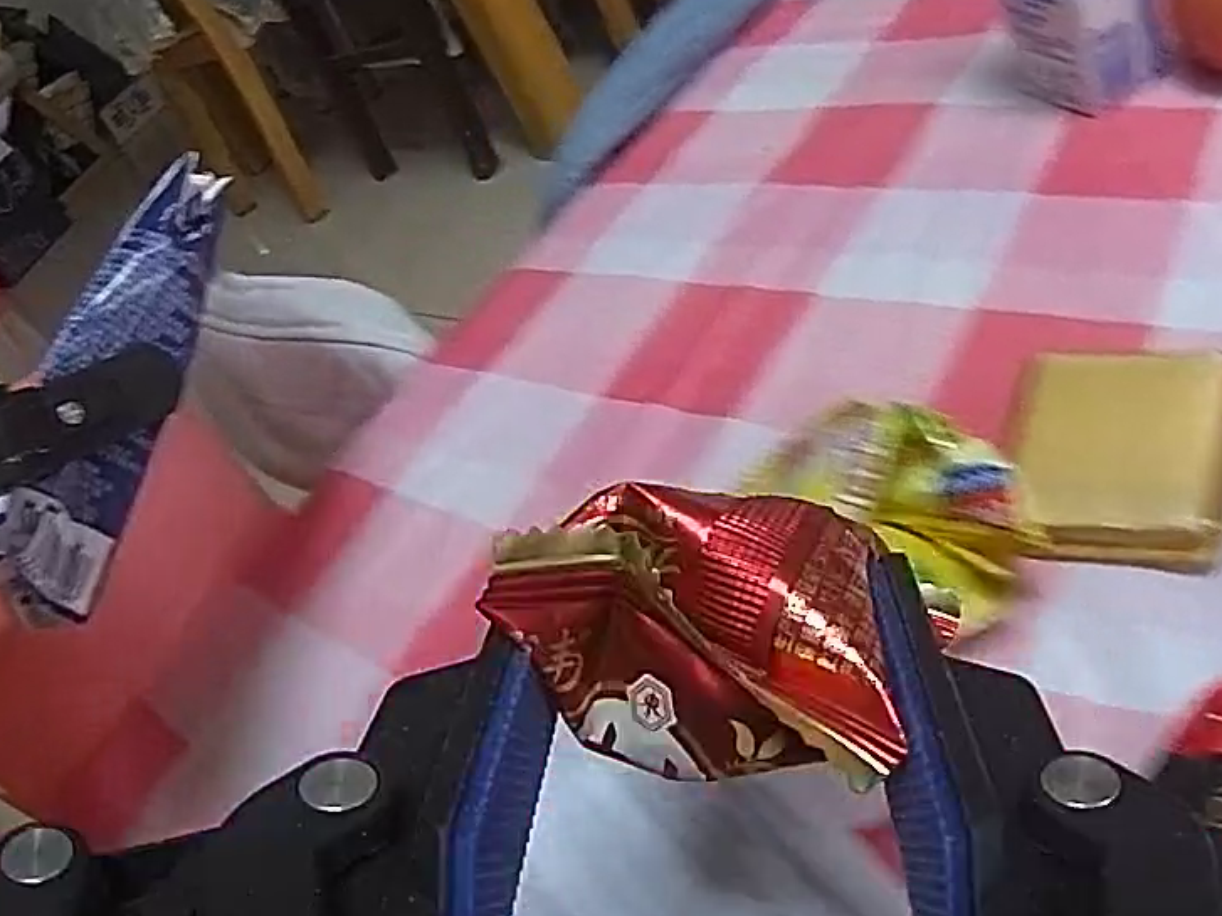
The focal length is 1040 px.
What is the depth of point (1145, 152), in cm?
32.8
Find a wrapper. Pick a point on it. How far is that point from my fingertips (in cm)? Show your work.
Where the fingertips would meet: at (733, 612), depth ~ 12.9 cm
Wrapper: at (703, 637), depth ~ 10.0 cm
Ahead = object depth - fingertip depth = 10.0 - 12.9 = -2.9 cm
Right of the fingertips ~ -0.3 cm
Down from the fingertips ~ -0.6 cm
Straight-line distance = sqrt(ahead**2 + right**2 + down**2) = sqrt((-2.9)**2 + (-0.3)**2 + (-0.6)**2) = 3.0 cm
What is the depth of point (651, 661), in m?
0.101
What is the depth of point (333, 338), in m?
0.427
